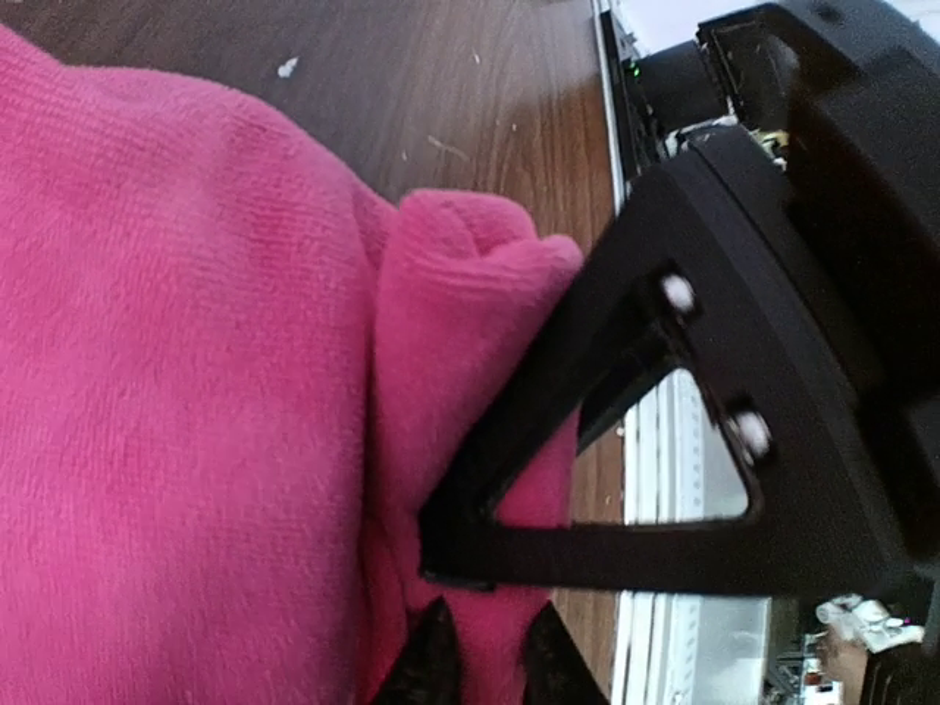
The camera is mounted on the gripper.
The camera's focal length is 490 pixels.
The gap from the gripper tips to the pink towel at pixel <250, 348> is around 7.1 centimetres.
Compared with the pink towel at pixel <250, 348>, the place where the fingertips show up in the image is lower.
